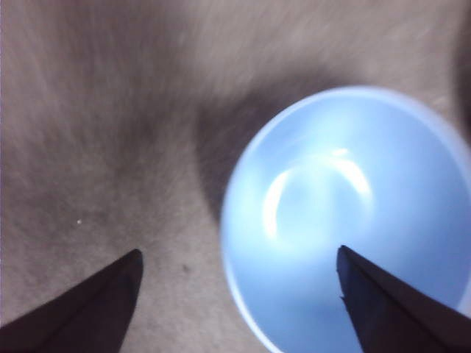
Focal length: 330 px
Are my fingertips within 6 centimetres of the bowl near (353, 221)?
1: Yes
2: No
2
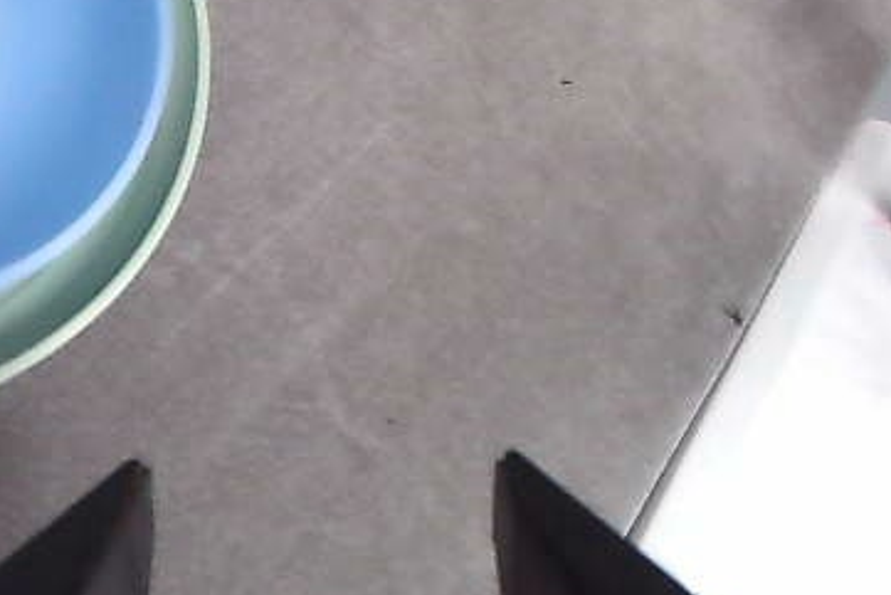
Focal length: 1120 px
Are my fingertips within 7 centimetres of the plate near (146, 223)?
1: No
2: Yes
1
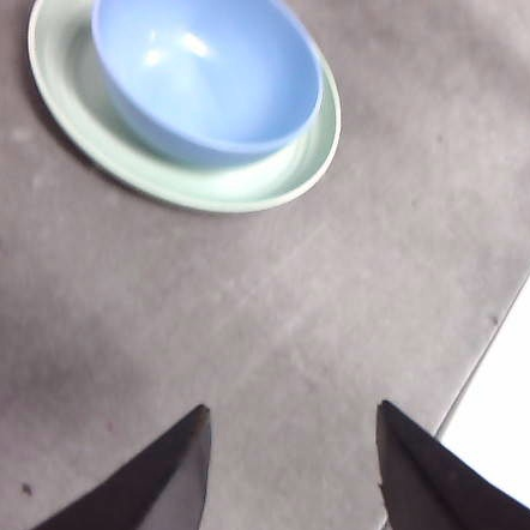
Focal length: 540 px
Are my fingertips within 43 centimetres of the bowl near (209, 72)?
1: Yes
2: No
1
